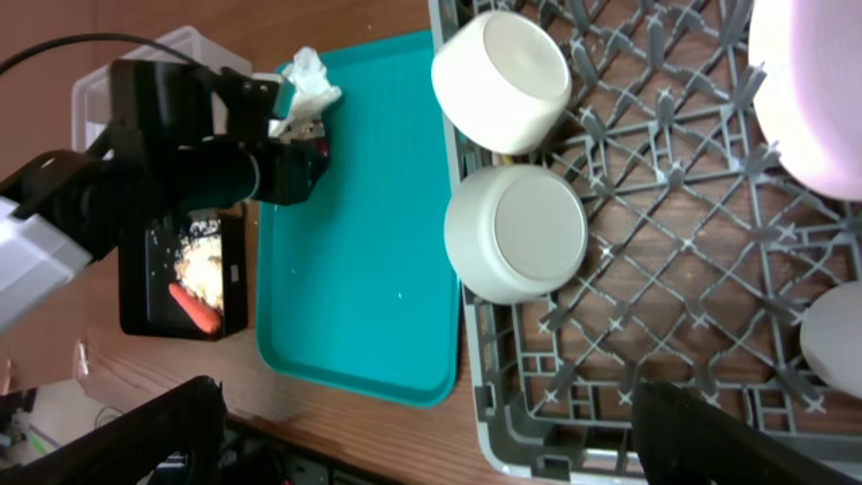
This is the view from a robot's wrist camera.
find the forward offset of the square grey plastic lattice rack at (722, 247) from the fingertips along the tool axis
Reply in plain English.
The square grey plastic lattice rack at (722, 247) is 248 mm ahead.
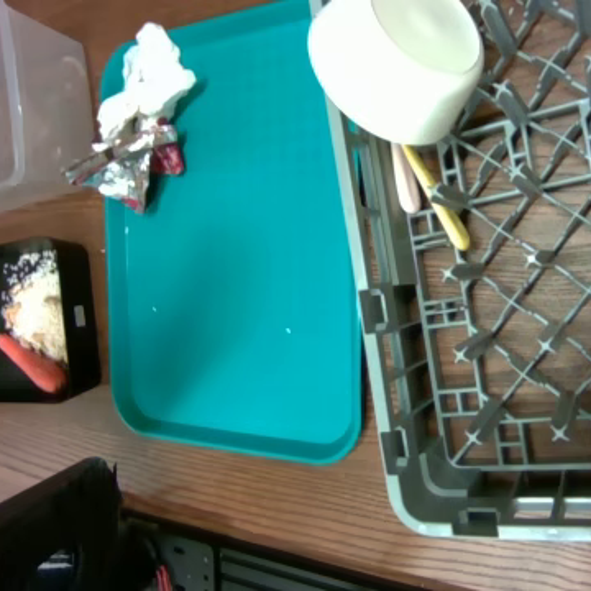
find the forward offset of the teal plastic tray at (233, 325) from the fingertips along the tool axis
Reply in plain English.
The teal plastic tray at (233, 325) is 390 mm ahead.
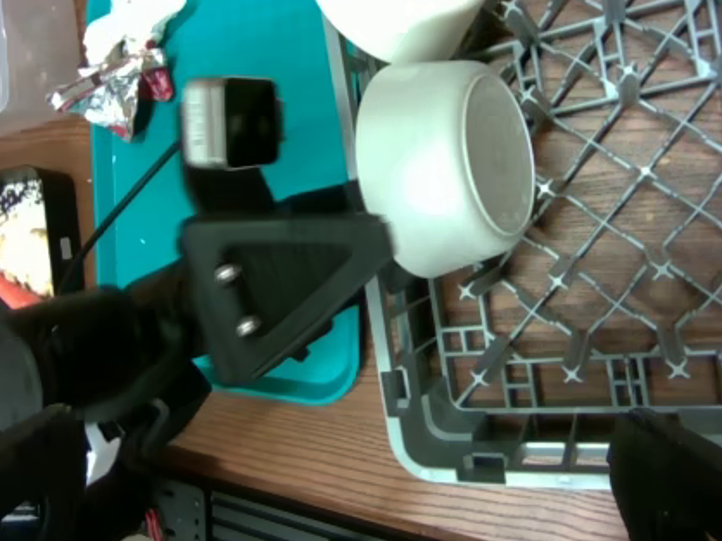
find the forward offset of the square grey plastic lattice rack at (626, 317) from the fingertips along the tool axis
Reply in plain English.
The square grey plastic lattice rack at (626, 317) is 243 mm ahead.
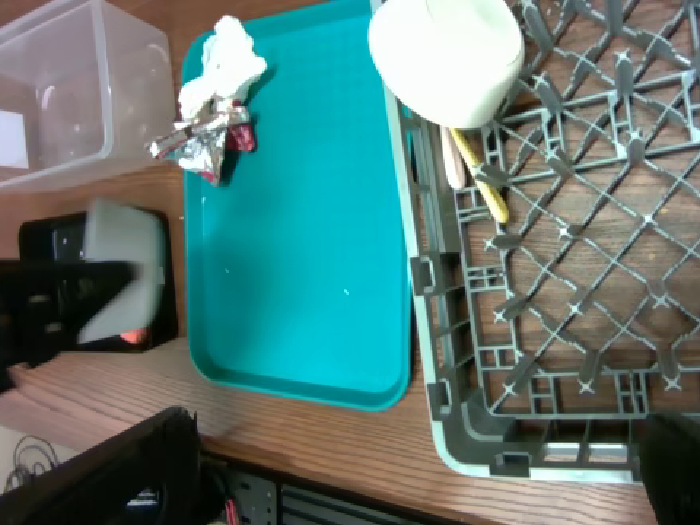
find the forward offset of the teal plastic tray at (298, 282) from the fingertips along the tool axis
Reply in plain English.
The teal plastic tray at (298, 282) is 391 mm ahead.
